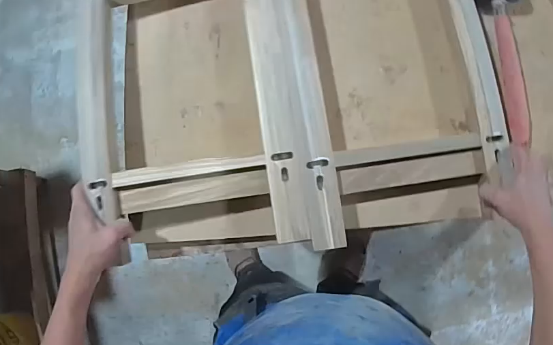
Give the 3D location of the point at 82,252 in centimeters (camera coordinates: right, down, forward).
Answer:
(-24.4, 9.8, 47.9)

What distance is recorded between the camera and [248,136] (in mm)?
614

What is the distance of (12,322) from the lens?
1.319 metres

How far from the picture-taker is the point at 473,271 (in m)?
1.328

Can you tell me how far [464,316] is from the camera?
131.8 cm

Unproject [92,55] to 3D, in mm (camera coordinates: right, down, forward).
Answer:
(-272, -174, 561)

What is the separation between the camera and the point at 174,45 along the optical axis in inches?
24.92

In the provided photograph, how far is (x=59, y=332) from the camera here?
16.34 inches

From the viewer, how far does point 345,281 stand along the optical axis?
1.315 meters

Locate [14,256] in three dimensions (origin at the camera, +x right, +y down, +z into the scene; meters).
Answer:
(-1.051, 0.323, 1.417)

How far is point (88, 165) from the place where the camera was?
0.542 metres

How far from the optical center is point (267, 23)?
0.579 meters
